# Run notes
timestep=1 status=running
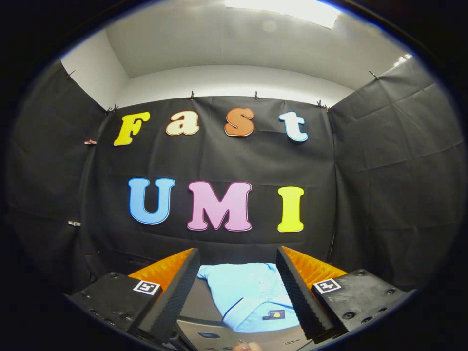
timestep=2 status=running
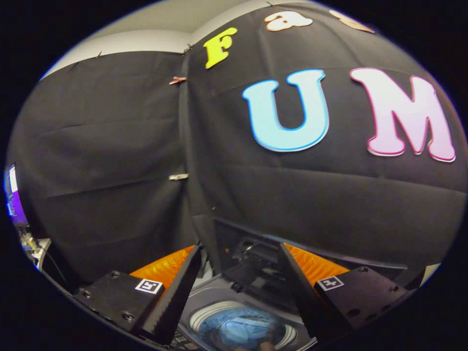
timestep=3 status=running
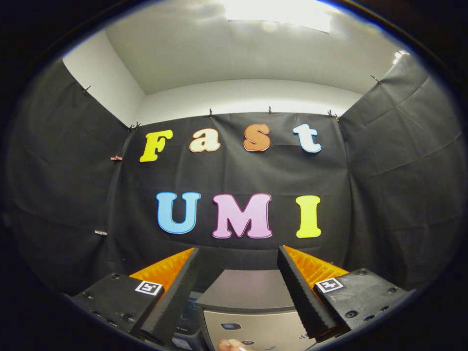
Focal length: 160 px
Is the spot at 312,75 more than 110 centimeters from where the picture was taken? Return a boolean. true
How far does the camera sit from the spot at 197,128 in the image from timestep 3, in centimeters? 122 centimeters
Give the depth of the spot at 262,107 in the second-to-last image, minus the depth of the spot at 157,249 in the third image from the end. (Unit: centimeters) -21 centimeters
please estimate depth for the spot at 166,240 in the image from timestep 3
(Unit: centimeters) 87 centimeters
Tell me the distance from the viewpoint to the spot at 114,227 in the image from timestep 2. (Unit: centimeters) 65 centimeters
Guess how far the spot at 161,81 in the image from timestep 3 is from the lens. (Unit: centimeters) 197 centimeters
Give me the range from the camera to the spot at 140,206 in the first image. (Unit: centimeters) 81 centimeters
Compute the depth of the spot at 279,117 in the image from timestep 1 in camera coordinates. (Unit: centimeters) 103 centimeters
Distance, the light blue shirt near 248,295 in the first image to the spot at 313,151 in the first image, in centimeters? 97 centimeters
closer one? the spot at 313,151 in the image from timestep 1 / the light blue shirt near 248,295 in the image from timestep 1 the light blue shirt near 248,295 in the image from timestep 1
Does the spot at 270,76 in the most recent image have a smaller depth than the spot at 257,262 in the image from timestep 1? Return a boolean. false
